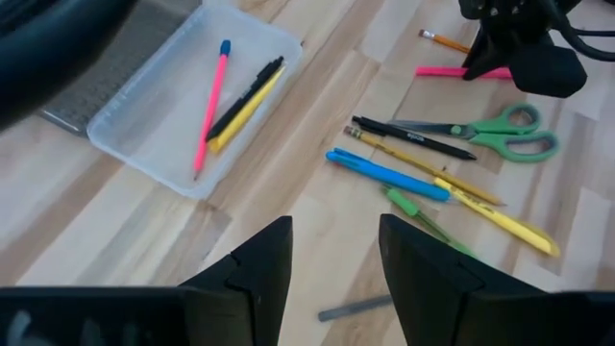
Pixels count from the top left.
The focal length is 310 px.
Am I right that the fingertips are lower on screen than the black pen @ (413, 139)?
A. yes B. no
A

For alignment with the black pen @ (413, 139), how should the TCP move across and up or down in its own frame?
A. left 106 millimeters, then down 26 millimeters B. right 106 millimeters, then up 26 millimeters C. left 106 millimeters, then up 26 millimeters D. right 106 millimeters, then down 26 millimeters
D

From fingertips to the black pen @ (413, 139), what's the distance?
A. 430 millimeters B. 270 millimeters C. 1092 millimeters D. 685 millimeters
B

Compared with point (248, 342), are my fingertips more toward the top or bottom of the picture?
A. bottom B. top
B

